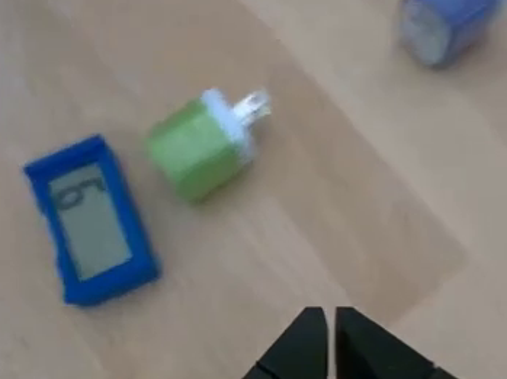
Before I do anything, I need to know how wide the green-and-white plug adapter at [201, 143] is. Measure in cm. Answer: approx. 3.1 centimetres
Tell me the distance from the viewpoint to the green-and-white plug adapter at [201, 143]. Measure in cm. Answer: approx. 17.4 centimetres
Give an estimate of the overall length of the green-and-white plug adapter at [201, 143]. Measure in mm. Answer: approx. 51 millimetres
